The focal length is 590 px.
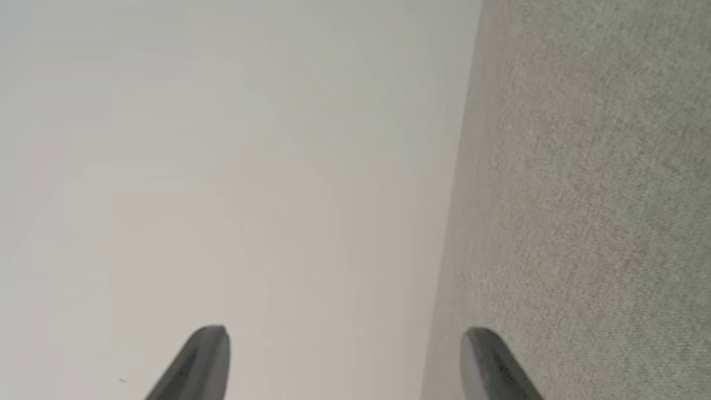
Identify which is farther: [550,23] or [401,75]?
[401,75]

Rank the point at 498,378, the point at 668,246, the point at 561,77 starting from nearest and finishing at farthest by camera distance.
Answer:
the point at 498,378, the point at 668,246, the point at 561,77

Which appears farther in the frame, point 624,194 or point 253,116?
point 253,116

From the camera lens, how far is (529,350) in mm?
240

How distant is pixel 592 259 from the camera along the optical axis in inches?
7.70

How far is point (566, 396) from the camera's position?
214 mm

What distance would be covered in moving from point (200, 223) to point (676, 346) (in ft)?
1.643

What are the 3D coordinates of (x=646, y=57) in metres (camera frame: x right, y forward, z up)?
(0.079, 0.166, 0.039)

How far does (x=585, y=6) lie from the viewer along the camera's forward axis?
19.9cm

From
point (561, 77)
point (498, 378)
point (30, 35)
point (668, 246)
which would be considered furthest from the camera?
point (30, 35)

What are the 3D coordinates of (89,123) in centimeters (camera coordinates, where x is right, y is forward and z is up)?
(-24.1, 53.6, 6.9)

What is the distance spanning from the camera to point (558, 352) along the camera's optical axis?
0.218 meters

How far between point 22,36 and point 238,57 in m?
0.178

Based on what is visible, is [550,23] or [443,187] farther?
[443,187]

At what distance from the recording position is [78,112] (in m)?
0.529

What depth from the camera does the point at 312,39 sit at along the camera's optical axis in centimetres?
52.6

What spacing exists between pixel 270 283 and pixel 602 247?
48.5cm

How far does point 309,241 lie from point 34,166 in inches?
10.69

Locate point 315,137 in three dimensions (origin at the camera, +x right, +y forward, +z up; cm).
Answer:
(-3.8, 56.8, 5.8)

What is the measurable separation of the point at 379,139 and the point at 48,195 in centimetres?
32.0

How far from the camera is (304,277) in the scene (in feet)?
2.100

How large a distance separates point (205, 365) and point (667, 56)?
138 millimetres

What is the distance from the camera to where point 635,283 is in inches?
6.78
